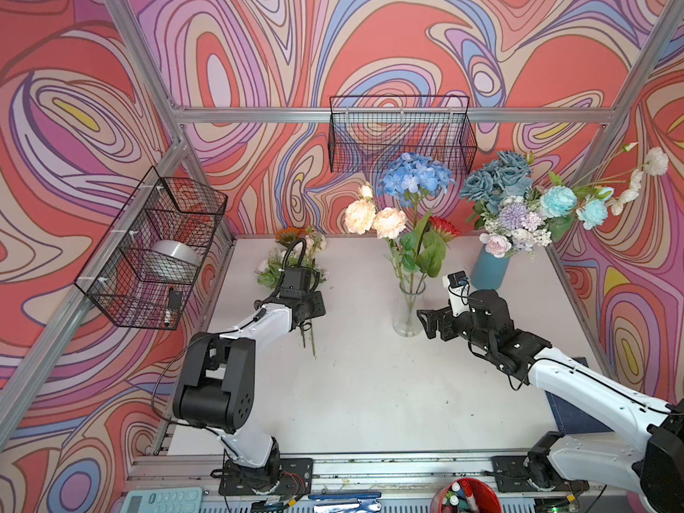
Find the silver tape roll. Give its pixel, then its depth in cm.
(177, 260), 70.6 cm
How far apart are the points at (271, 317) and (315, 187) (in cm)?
62.6
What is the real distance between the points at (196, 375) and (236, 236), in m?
0.880
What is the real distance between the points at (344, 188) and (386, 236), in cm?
46.6
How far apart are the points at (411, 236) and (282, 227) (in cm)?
65.1
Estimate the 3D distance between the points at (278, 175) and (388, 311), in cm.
56.4
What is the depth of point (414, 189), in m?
0.701
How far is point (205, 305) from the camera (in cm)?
109.7
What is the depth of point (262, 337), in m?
0.567
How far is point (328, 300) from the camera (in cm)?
110.4
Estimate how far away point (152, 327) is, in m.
0.694
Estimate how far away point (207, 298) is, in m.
1.109
